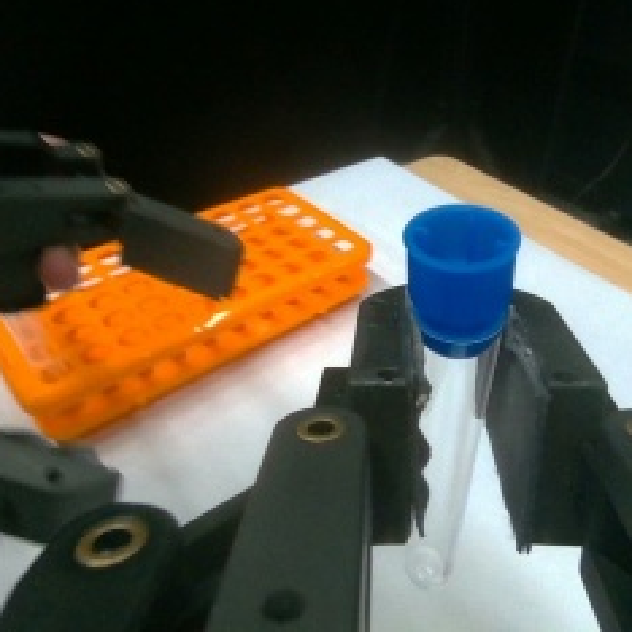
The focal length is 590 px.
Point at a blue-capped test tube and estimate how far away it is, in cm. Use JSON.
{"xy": [460, 236], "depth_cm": 7.3}
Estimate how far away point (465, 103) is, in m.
1.638
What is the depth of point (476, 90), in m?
1.606
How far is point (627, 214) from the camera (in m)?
1.658
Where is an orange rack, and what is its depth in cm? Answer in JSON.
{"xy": [125, 336], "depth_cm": 34.8}
